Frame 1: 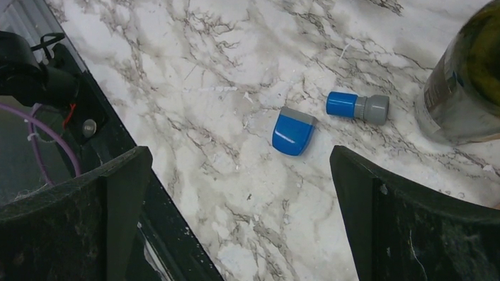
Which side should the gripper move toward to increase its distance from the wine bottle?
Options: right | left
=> left
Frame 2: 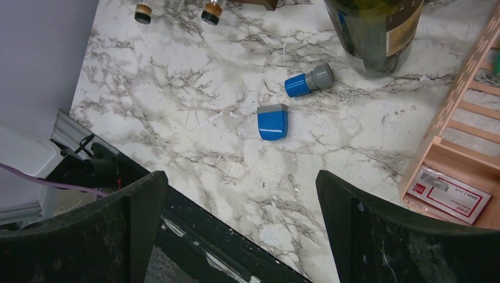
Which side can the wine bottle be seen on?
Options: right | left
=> right
